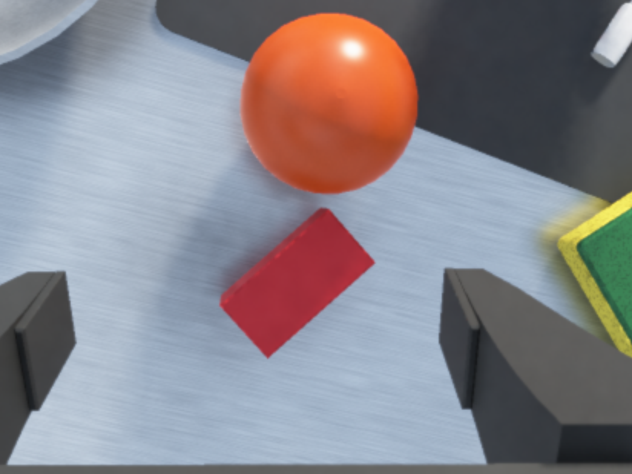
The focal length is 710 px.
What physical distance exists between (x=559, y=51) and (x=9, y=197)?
242 mm

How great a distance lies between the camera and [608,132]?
0.315 metres

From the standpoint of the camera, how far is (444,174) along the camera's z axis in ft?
1.018

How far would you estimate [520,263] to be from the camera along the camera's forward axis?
316 millimetres

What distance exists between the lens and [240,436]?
307mm

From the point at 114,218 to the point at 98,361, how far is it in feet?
0.201

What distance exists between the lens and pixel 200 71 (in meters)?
0.296

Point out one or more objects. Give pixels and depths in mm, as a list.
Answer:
- block (295, 281): 276 mm
- ball (329, 103): 235 mm
- plug (622, 31): 305 mm

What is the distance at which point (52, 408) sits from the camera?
29.8 cm

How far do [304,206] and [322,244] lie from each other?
0.109 ft

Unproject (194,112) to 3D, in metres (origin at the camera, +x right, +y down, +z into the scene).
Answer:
(-0.051, -0.052, 0.297)

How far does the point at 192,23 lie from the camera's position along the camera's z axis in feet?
0.960

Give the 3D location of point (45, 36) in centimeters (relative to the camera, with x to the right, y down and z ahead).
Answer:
(-9.4, -7.0, 24.3)

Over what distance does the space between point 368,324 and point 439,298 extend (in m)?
0.033

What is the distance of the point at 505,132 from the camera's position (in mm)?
310
